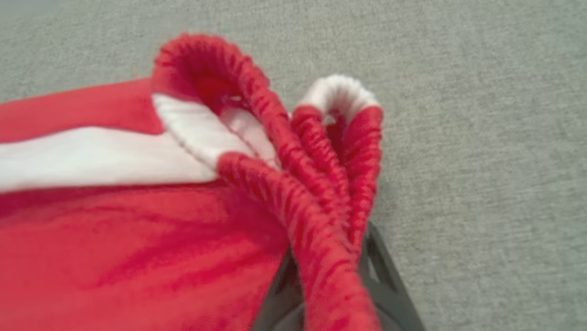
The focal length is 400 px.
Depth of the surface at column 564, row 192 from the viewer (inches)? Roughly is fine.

about 4 inches

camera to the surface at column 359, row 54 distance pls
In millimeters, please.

about 157 millimeters

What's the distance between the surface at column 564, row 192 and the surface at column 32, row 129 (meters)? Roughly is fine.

about 0.16 meters

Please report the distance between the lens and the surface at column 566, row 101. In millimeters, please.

about 126 millimeters

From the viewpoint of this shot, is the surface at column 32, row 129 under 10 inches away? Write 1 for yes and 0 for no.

1

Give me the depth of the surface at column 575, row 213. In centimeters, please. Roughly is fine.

about 10 centimeters

